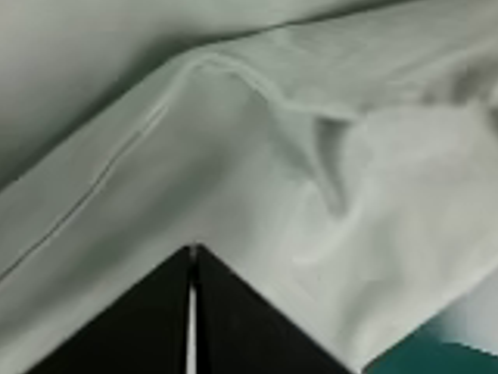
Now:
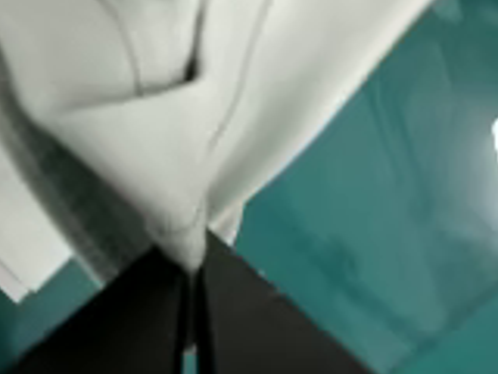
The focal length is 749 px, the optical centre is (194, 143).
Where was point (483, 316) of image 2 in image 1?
out of view
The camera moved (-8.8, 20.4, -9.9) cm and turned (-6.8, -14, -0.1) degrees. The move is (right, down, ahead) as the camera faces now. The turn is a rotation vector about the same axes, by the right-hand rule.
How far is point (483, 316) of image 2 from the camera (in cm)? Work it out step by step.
Same point in image 1: out of view, so can't triangulate
Depth by eye ≈ 43.5 cm
